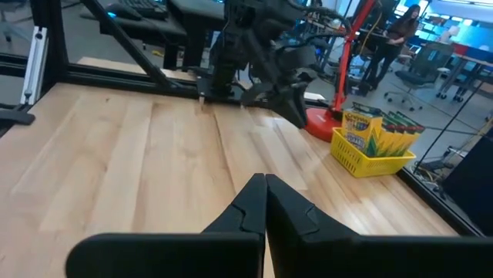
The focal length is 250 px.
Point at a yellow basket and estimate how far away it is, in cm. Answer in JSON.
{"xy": [363, 166], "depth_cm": 48.2}
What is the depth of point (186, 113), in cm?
55.5
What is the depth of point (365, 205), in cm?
43.8
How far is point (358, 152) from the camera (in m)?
0.480
